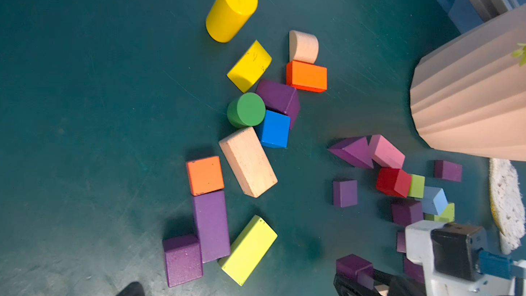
Coming at the small orange cube at (205, 176) from the side opposite the gripper: is that from the left or right in the image?
Left
Seen from the wrist camera, if the arm fetches the small orange cube at (205, 176) and brings it back to the gripper's starting point, is the trip back a move to the left?
No
